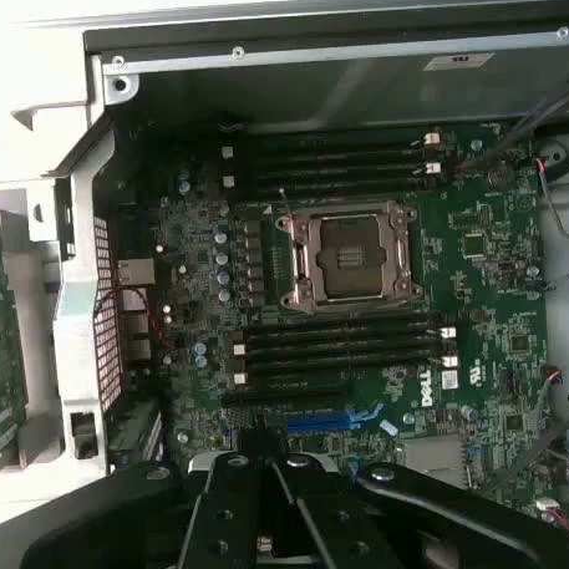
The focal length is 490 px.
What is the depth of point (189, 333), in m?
0.354
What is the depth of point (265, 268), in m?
0.354
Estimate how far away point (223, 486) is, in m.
0.095
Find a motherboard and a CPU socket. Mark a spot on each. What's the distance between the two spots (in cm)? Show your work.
Motherboard: at (343, 289), depth ≈ 35.2 cm
CPU socket: at (350, 258), depth ≈ 35.2 cm
Offset across the image ≈ 2.3 cm
Depth offset = 35.2 - 35.2 = 0.0 cm
Straight-line distance = √(offset across the image² + depth offset²) = √(2.3² + 0.0²) = 2.3 cm
